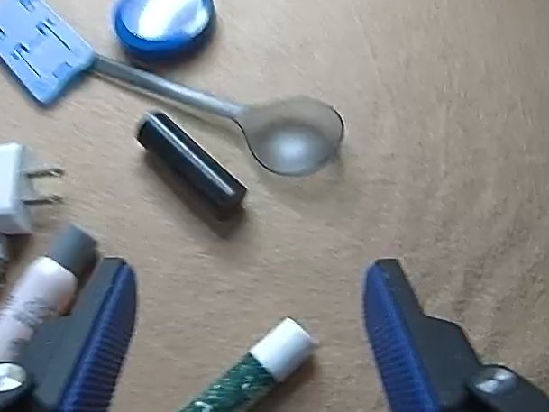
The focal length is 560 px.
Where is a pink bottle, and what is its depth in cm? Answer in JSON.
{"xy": [34, 305], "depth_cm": 18.9}
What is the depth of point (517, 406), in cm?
6.9
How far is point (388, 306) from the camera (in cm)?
9.9
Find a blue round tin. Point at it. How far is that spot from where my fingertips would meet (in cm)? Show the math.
Where the fingertips would meet: pixel (252, 281), depth ≈ 12.9 cm
Blue round tin: pixel (167, 18), depth ≈ 25.7 cm
Forward = object depth - fingertip depth = 25.7 - 12.9 = 12.8 cm
Right of the fingertips ≈ -3.9 cm
Down from the fingertips ≈ -8.8 cm
Distance = sqrt(forward^2 + right^2 + down^2) = sqrt(12.8^2 + (-3.9)^2 + (-8.8)^2) = 16.0 cm
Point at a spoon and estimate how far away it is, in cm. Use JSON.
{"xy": [246, 115], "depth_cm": 23.7}
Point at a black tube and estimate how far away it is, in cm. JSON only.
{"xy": [192, 167], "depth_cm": 21.6}
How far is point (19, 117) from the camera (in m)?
0.254
